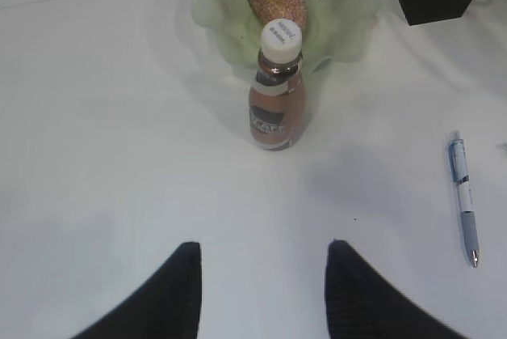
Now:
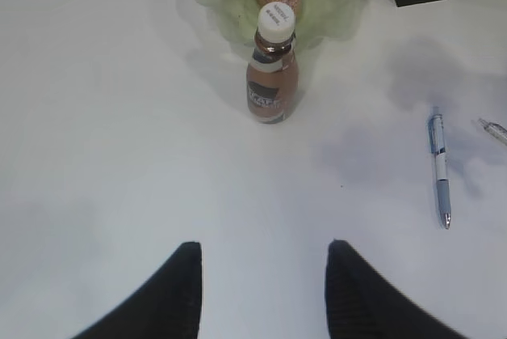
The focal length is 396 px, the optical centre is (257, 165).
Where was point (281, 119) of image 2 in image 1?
[287, 145]
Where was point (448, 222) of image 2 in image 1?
[476, 259]
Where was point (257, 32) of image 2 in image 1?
[261, 53]
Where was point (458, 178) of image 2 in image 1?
[484, 210]
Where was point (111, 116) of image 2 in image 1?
[103, 144]
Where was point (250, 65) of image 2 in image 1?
[253, 89]
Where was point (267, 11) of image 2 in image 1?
[271, 29]
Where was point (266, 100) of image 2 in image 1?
[271, 126]
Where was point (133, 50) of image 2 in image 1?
[129, 74]
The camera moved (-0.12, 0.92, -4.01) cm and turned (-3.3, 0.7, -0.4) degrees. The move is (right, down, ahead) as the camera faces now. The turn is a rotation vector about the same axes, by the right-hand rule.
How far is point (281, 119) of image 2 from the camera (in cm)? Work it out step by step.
Match in image 1: (287, 145)
Lens distortion: small
Without the rotation = (287, 145) rotated by (3.3, -0.7, 0.4) degrees = (282, 122)
Parallax in y = 122 - 119 = 3 px, too small to triangulate
Depth ≈ 48.1 cm
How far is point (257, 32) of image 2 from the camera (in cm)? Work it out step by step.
Match in image 1: (261, 53)
Lens distortion: small
Without the rotation = (261, 53) rotated by (3.3, -0.7, 0.4) degrees = (257, 28)
Parallax in y = 28 - 32 = -4 px, too small to triangulate
Depth ≈ 36.1 cm
